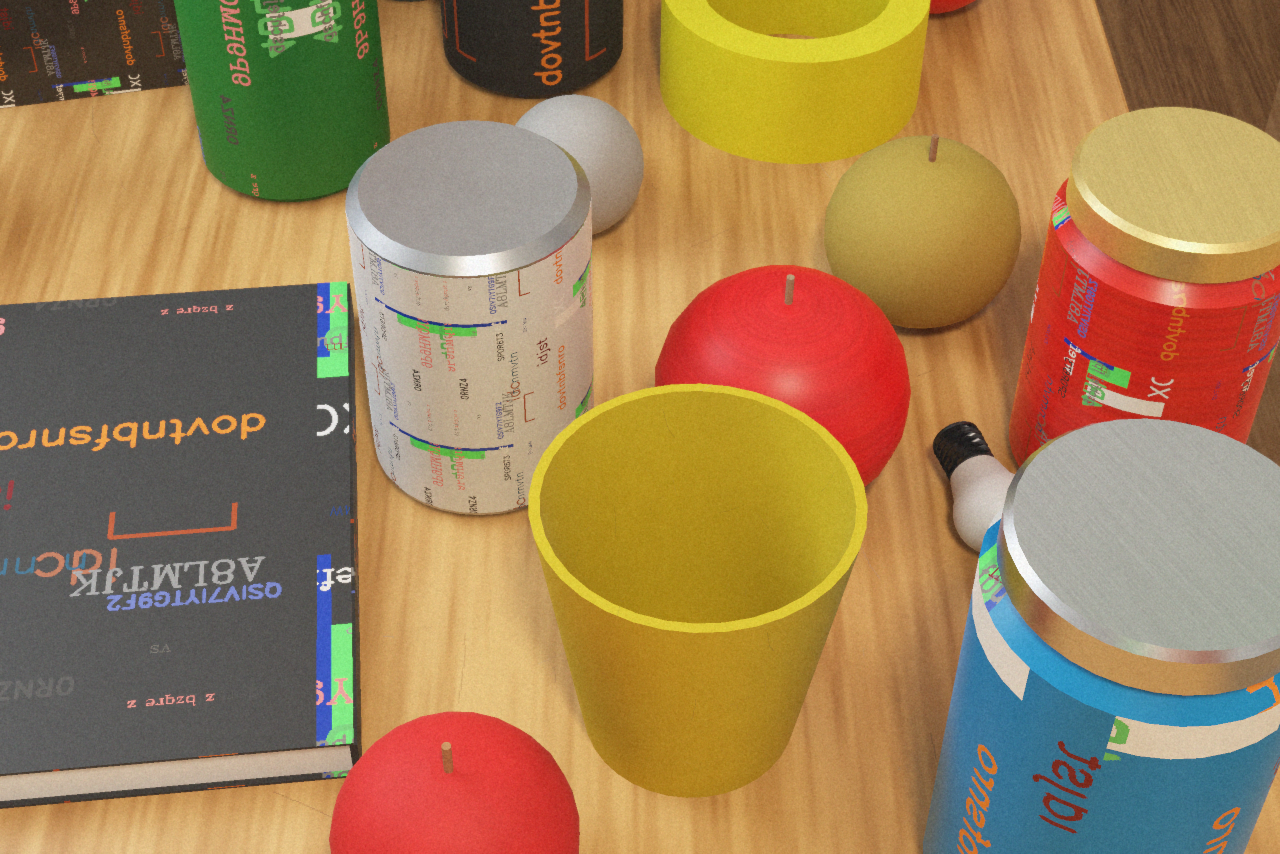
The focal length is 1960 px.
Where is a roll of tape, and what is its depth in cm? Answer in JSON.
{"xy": [792, 78], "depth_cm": 75.1}
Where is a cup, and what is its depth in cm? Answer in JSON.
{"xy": [695, 551], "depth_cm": 58.9}
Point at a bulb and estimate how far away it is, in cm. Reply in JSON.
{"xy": [971, 479], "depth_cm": 62.7}
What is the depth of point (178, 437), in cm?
64.6
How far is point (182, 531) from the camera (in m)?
0.62
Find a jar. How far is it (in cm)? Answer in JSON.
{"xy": [1156, 280], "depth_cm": 57.0}
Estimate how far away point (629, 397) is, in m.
0.55
